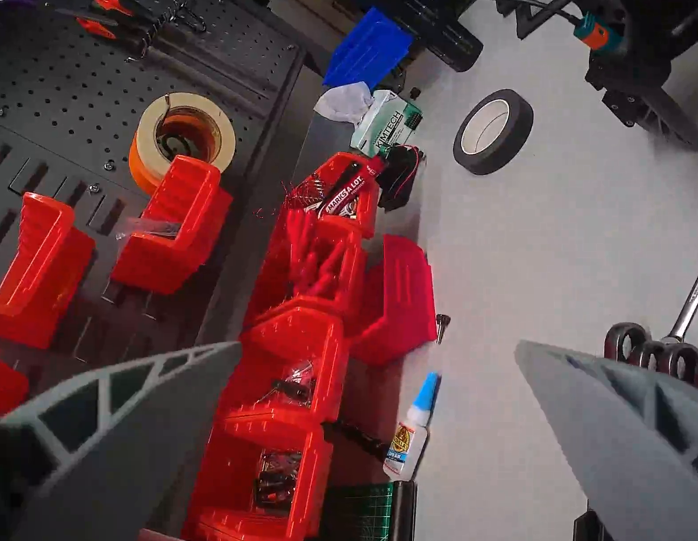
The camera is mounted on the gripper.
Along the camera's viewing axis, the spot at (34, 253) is 41.8cm out.
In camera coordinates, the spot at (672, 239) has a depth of 28.9cm.
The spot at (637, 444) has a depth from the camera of 6.9cm.
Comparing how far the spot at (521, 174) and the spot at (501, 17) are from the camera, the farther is the spot at (501, 17).
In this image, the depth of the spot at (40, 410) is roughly 6.9cm.
